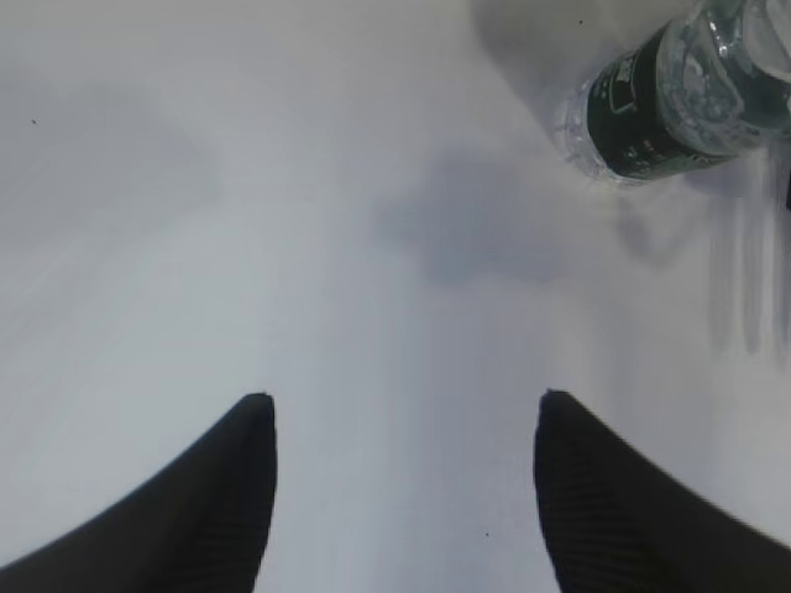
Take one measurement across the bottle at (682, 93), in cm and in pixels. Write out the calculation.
Real span: about 5.5 cm
Edges: (666, 25), (700, 167)
Apparent span = sqrt((700 - 666)^2 + (167 - 25)^2) = 146 px
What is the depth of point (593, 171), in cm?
28.7
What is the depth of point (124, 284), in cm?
26.0
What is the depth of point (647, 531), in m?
0.07
